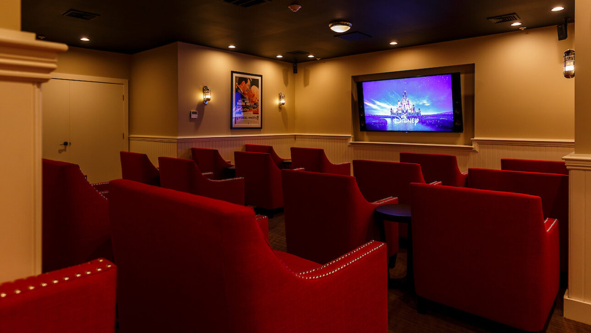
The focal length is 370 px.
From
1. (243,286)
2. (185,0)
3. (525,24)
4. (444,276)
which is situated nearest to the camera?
(243,286)

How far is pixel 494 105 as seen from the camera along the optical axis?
6398 mm

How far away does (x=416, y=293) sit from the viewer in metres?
2.68

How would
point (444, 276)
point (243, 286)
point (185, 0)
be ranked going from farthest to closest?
point (185, 0) → point (444, 276) → point (243, 286)

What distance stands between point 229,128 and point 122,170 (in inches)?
117

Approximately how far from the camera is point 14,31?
87 cm

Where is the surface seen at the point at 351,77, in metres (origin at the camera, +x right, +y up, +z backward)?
(1.21, 1.94, -8.13)

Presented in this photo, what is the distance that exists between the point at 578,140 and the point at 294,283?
2.17 metres

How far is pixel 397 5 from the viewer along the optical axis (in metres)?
4.90

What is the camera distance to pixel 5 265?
857mm

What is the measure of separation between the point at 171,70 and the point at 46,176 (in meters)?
4.78

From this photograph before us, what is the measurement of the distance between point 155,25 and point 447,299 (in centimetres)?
542

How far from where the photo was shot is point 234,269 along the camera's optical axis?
1.15m

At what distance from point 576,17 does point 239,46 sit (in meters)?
5.69

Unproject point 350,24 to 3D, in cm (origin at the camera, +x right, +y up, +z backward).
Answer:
(84, 218, -569)

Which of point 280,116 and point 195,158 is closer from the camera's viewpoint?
point 195,158

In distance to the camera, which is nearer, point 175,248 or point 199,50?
point 175,248

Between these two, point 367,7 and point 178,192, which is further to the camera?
point 367,7

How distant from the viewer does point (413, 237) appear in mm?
2422

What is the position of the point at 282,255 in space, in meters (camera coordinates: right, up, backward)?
(-0.07, -0.51, -2.12)

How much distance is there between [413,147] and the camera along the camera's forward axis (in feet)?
24.1

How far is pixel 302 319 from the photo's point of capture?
54.5 inches

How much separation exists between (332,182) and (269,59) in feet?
20.3
